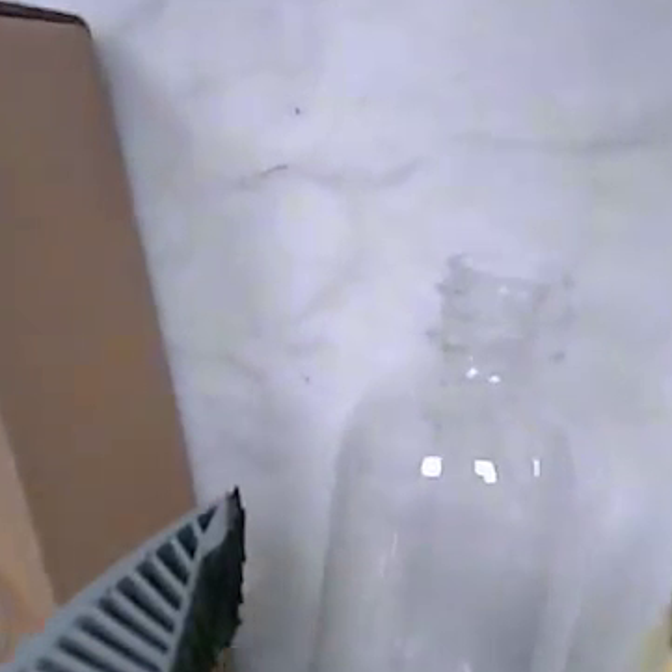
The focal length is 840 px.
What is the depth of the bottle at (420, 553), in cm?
15.9
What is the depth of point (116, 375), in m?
0.154
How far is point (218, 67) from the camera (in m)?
0.146
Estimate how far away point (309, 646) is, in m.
0.179
